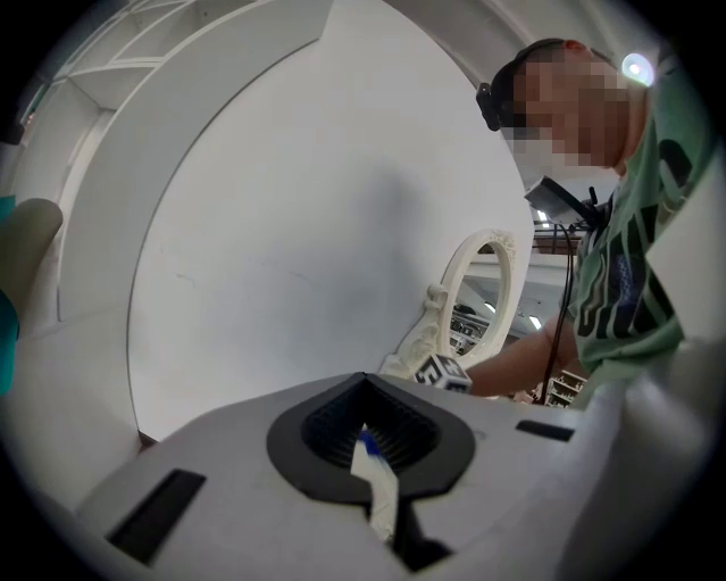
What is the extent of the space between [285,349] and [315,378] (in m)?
0.136

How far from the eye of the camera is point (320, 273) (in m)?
0.448

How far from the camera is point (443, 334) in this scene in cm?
59.9

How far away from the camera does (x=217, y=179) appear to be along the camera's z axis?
31.1cm

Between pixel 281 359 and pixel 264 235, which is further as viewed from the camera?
pixel 281 359

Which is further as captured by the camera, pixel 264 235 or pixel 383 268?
pixel 383 268

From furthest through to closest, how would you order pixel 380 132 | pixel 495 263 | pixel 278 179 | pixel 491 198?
pixel 495 263 > pixel 491 198 > pixel 380 132 > pixel 278 179

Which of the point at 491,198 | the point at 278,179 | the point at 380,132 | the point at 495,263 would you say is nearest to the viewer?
the point at 278,179

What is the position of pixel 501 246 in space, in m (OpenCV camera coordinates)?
(0.660, -0.211, 0.673)

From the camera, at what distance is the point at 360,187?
44.1cm

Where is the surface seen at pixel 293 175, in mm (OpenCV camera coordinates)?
(-179, -297, 376)

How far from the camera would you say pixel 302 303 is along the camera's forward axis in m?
0.444

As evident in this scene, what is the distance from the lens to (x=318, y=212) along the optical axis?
1.365 feet

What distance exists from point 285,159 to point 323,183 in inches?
4.77

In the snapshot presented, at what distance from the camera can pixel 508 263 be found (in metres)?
0.725

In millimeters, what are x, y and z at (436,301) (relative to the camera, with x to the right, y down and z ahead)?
(260, 40, 576)

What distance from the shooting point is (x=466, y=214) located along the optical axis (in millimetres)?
601

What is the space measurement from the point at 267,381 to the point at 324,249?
0.423 metres

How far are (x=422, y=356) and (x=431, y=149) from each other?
0.763m

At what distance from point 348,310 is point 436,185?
53.2cm

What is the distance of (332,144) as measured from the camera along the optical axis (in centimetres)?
39.2

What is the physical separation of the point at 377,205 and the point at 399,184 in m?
0.109

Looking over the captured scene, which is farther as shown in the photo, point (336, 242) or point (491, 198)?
point (491, 198)
